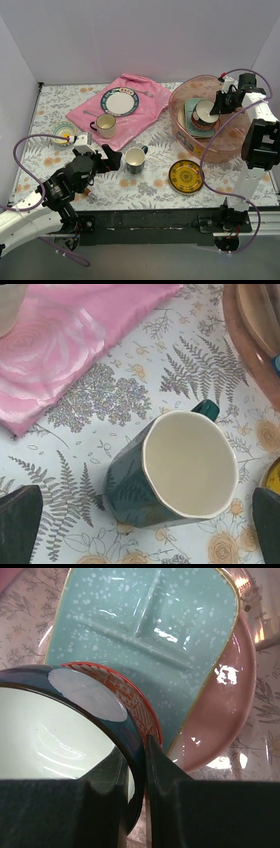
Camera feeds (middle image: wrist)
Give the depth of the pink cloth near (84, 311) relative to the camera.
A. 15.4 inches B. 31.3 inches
A

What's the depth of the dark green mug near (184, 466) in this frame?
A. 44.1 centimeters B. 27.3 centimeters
B

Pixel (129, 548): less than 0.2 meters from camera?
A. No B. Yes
A

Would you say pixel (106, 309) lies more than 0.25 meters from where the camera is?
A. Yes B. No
A

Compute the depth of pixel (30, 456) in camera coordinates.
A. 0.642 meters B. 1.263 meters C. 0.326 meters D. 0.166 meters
C

